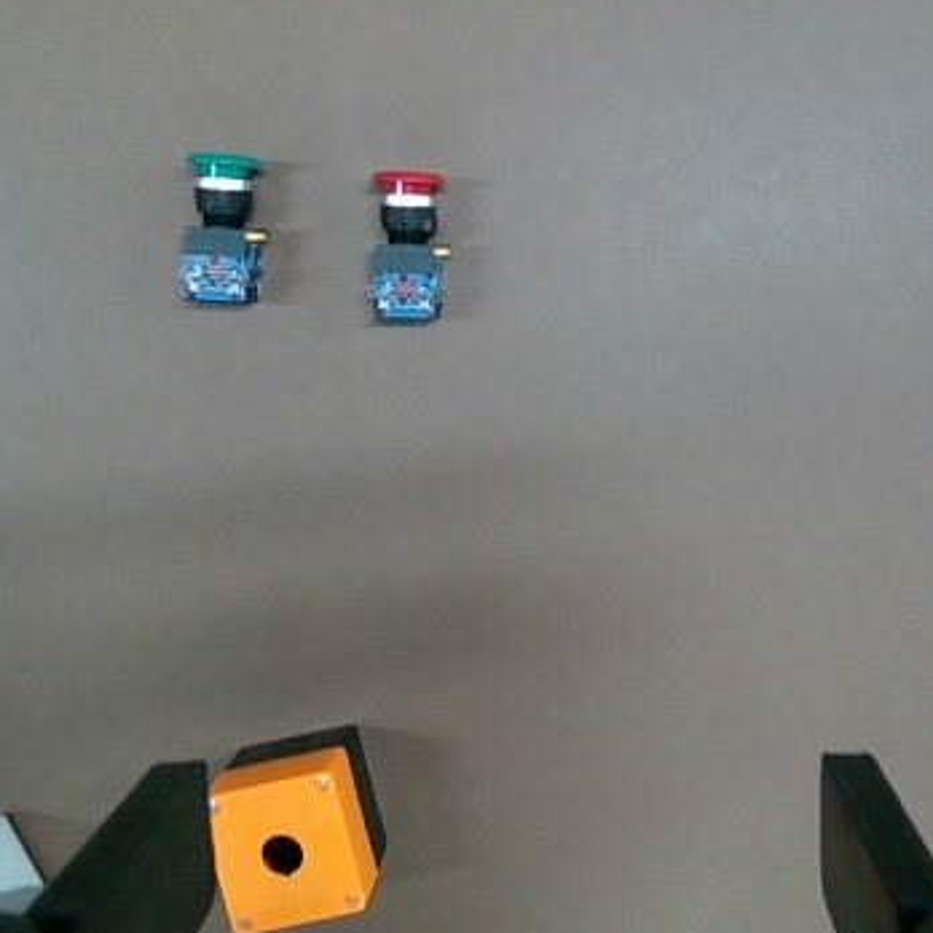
What's the left/right, up/down, in/out move that gets the jaws onto the orange box located at (296, 824)? Measure in inches. Digits only. Use signs: + is right and down and forward.
Answer:
(-5.3, 8.0, 13.8)
